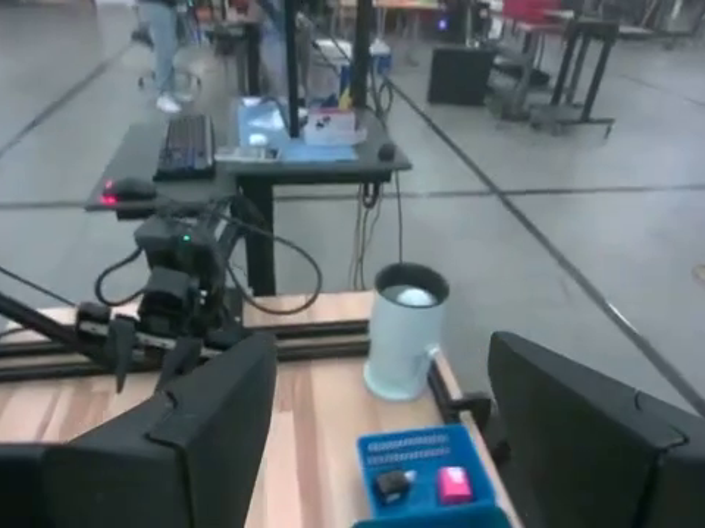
**Question:** Report the depth value at the point at (75, 66).
**Answer:** About 4.97 m

**Question:** please estimate depth for the point at (500, 63)
**Answer:** About 5.05 m

**Question:** What's the distance from my viewpoint to the point at (501, 154)?
**Answer:** About 3.98 m

**Question:** What's the distance from my viewpoint to the point at (472, 77)?
**Answer:** About 4.86 m

**Question:** In the actual world, the point at (472, 77) is how far from the point at (642, 349)?
**Answer:** About 3.52 m

**Question:** Find the distance between the point at (642, 349) and the camera.
**Answer:** About 2.18 m

**Question:** Report the depth value at the point at (441, 145).
**Answer:** About 4.13 m

**Question:** what depth is the point at (448, 22) at
**Answer:** About 5.07 m

